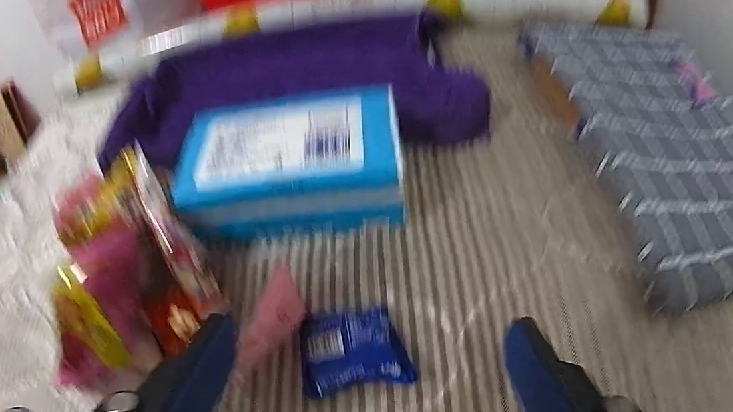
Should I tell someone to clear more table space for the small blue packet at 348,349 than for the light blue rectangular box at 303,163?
no

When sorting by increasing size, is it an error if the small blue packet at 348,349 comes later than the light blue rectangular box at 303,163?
yes

